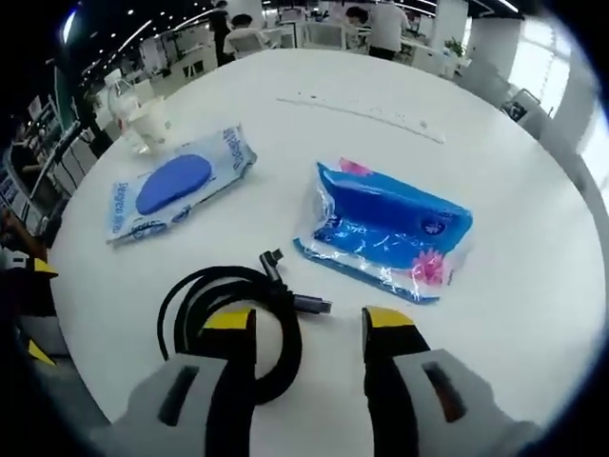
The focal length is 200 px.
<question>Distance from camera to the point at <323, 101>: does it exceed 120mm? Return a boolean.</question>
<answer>True</answer>
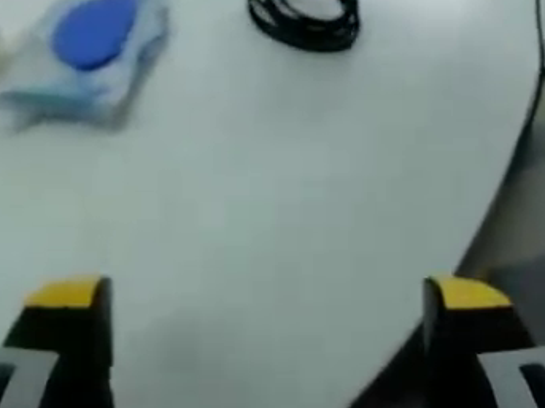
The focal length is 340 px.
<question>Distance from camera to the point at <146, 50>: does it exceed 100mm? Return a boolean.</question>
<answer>True</answer>
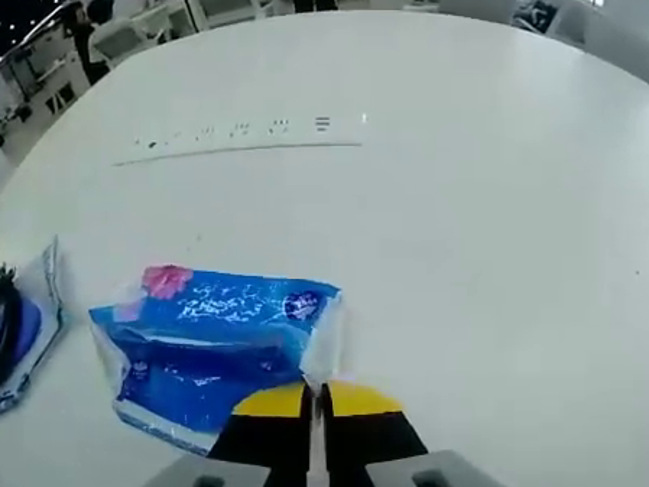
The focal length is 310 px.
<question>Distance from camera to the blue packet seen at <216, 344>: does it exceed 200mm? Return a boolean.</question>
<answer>False</answer>
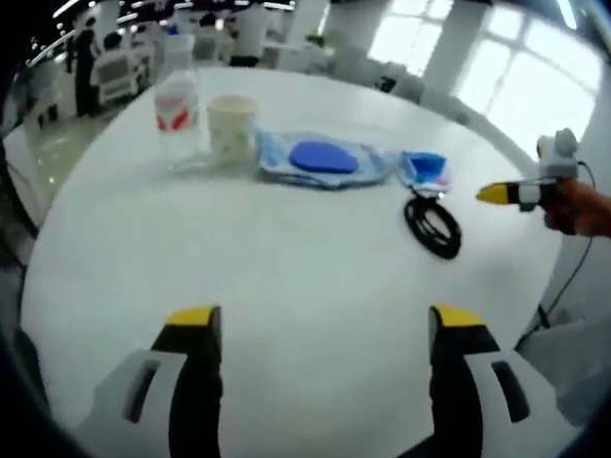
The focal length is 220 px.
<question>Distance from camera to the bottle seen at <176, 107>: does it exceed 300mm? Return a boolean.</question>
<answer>False</answer>
